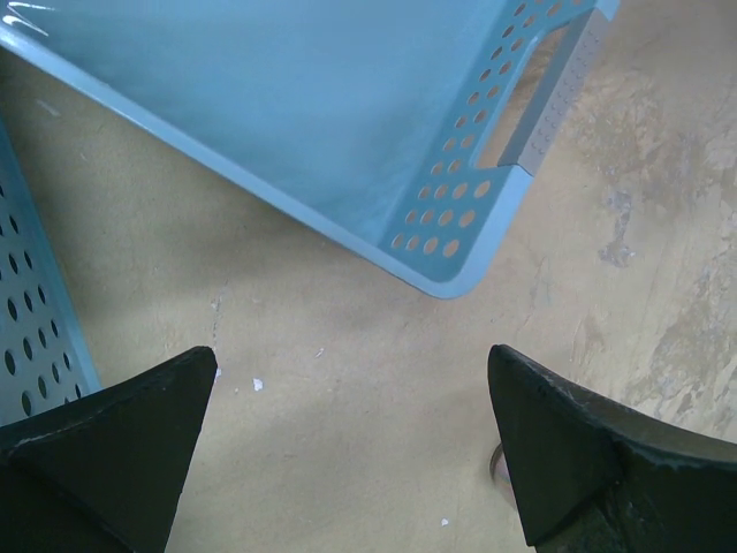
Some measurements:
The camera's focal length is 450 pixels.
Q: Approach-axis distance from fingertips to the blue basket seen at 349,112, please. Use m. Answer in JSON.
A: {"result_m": 0.144}
